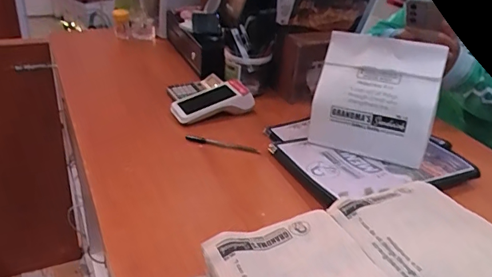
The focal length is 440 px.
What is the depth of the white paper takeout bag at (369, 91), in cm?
80.1
